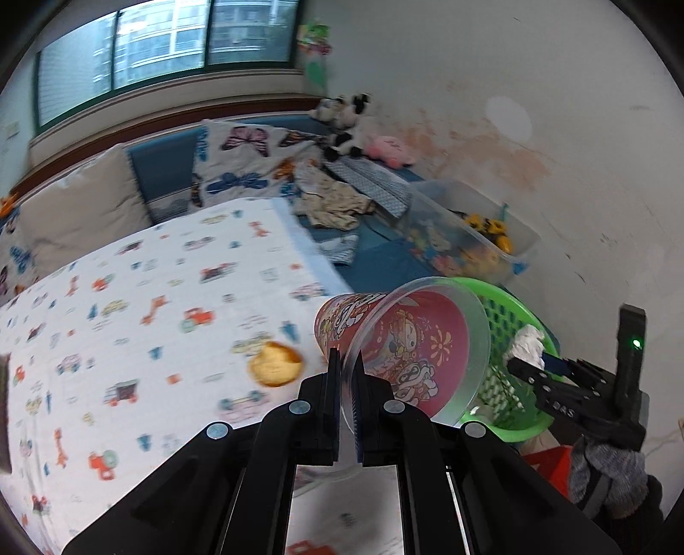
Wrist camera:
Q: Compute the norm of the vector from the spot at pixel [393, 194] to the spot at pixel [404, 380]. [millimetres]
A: 943 millimetres.
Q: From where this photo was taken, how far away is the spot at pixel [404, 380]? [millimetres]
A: 141 millimetres.
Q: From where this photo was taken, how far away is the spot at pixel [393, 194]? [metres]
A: 0.966 metres.
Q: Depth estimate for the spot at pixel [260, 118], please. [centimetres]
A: 102.3 centimetres.
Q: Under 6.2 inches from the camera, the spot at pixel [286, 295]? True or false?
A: False.
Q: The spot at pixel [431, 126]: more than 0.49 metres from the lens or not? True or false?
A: True.
